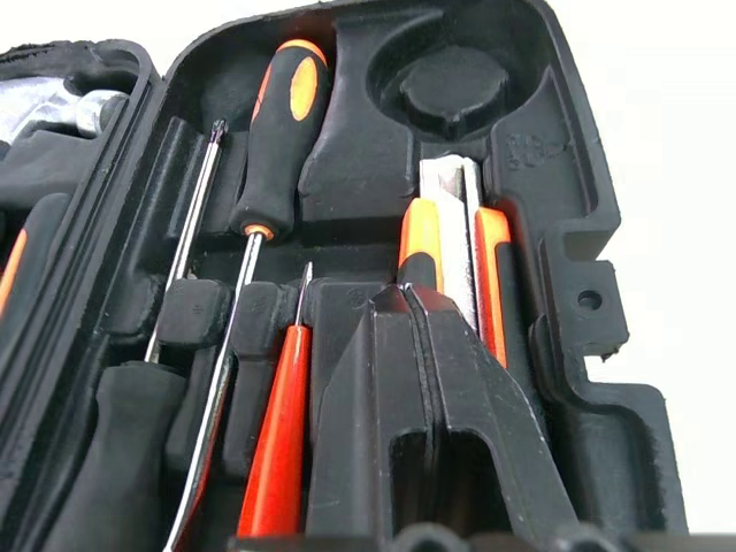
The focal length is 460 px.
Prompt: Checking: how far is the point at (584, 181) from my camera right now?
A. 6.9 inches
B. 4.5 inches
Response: B.

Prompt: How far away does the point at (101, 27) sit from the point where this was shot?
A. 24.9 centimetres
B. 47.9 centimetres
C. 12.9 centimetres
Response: A.

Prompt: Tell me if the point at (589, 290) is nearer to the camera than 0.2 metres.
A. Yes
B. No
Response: A.

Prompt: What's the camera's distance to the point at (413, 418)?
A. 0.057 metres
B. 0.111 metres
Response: A.

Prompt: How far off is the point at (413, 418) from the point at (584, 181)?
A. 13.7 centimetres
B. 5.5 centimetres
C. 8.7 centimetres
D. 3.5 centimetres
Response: C.

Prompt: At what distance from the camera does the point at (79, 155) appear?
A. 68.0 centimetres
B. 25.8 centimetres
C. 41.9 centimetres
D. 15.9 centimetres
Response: D.

